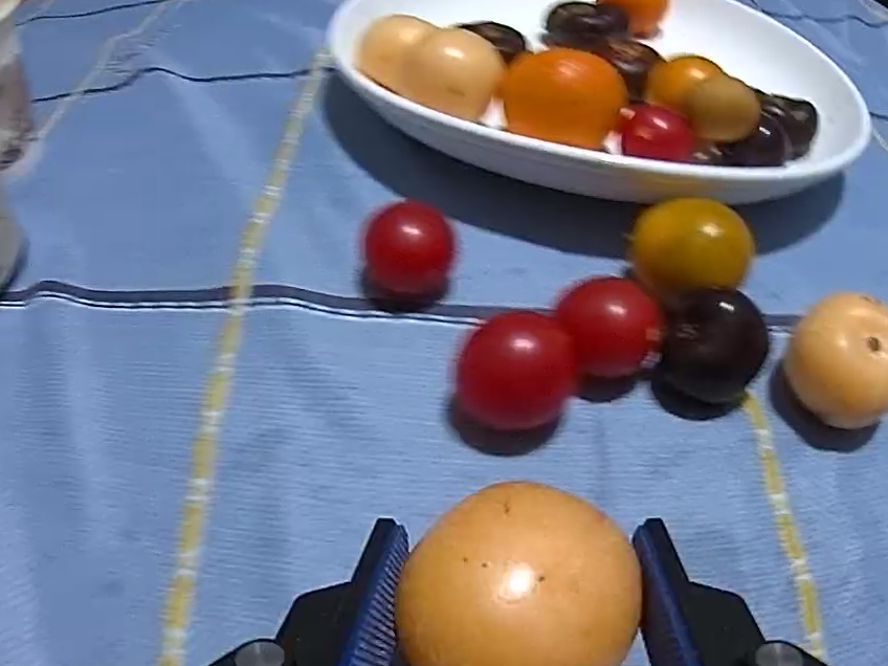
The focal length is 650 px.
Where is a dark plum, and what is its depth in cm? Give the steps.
Pixel: (713, 345)
Edge pixels: (700, 407), (726, 291)
Size in the image = sqrt((726 - 700)^2 + (407 - 291)^2) = 119 px
Physical size: about 3.3 cm
Distance = focal length * physical size / size in the image = 650 * 3.3 / 119 = 18.0 cm
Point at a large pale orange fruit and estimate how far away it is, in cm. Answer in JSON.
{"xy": [519, 601], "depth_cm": 9.4}
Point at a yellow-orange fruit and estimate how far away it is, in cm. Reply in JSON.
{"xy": [692, 245], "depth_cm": 18.1}
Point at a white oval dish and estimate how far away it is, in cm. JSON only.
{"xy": [826, 88], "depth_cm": 28.3}
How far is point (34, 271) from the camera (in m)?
0.194
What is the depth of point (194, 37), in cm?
32.4
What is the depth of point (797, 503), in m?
0.165
